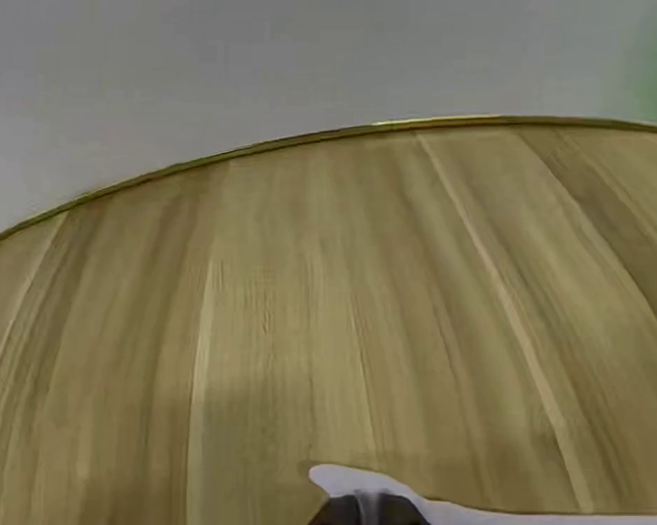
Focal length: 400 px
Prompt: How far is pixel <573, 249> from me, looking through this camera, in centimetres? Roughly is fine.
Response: 18 centimetres

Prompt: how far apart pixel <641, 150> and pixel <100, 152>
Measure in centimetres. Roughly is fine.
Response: 42 centimetres

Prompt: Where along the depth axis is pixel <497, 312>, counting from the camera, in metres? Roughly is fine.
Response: 0.16 metres

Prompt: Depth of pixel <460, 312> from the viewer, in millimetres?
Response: 160 millimetres

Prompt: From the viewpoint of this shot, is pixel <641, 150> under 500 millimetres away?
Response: yep

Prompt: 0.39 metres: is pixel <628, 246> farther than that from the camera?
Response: nope

